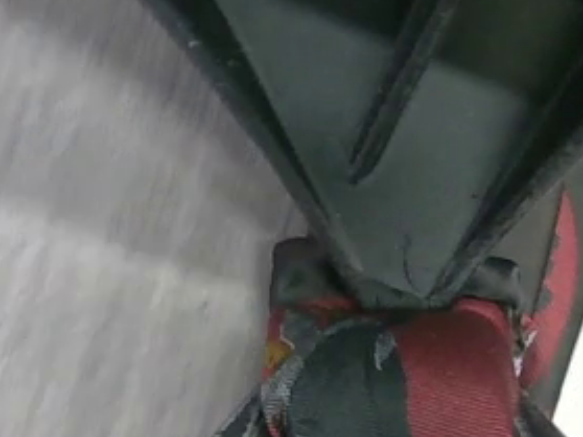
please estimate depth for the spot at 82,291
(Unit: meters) About 0.156 meters from the camera.
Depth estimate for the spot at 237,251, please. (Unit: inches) The camera is 6.2 inches from the spot at 237,251.
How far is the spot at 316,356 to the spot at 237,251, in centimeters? I'd say 4.3 centimeters.
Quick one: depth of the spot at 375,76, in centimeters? Looks like 10.9 centimeters.
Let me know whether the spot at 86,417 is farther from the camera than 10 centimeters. yes
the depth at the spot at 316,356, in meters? About 0.120 meters.
